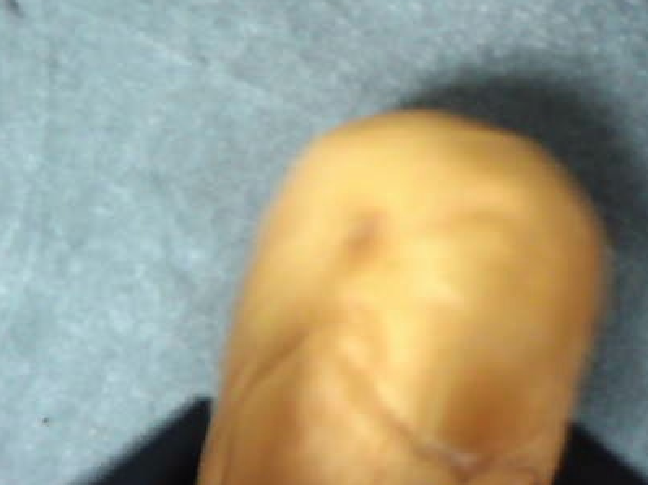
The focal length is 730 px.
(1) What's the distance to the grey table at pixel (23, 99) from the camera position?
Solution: Approx. 145 millimetres
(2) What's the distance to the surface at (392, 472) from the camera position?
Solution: Approx. 77 millimetres
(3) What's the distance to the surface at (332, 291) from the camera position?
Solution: Approx. 84 millimetres
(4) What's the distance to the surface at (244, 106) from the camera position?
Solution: Approx. 132 millimetres
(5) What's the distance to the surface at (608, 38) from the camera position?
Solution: Approx. 113 millimetres
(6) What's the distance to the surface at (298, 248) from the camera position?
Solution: Approx. 90 millimetres
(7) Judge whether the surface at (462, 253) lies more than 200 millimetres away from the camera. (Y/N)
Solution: N
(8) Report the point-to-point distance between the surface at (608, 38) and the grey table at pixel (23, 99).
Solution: Approx. 107 millimetres
